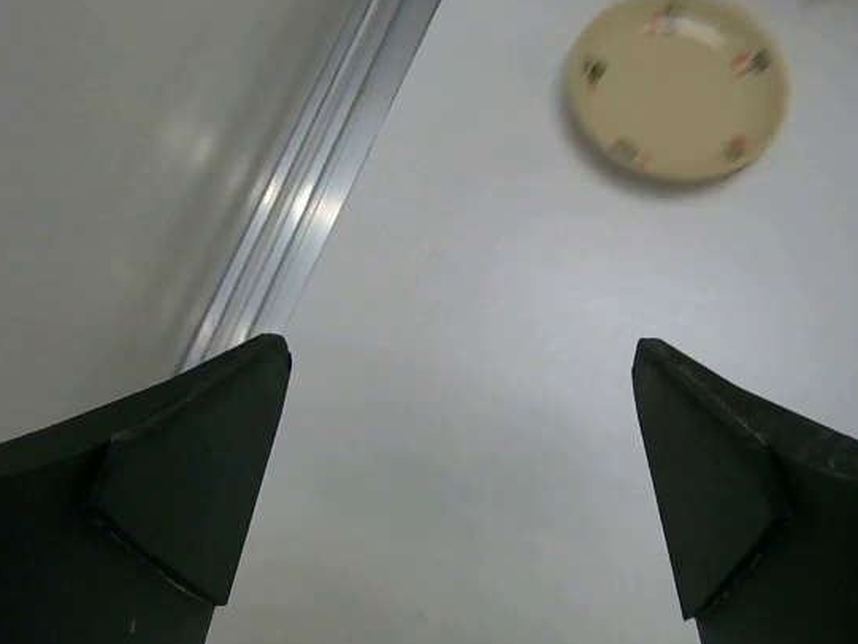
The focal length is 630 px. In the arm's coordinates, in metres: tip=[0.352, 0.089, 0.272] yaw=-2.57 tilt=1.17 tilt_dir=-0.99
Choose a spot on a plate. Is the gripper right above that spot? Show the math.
Plate: at (676, 80)
Spot straight below the gripper: (478, 422)
Error right in the picture ≈ 0.141 m
Error up in the picture ≈ 0.241 m
Picture right, in the arm's axes = (cos(yaw), sin(yaw)) = (cos(-2.57), sin(-2.57)) = (-0.841, -0.541)
Picture up, in the arm's axes = (-sin(yaw), cos(yaw)) = (0.541, -0.841)
Move = error right · picture right + error up · picture up = 0.141 · (-0.841, -0.541) + 0.241 · (0.541, -0.841) = (0.012, -0.279) m
Goal = tip + move = (0.352, 0.089) + (0.012, -0.279) = (0.364, -0.190) m
Length of the move = √(0.012² + (-0.279)²) = 0.279 m
Lined up (within 0.02 m)? 0.279 ≥ 0.02, so no
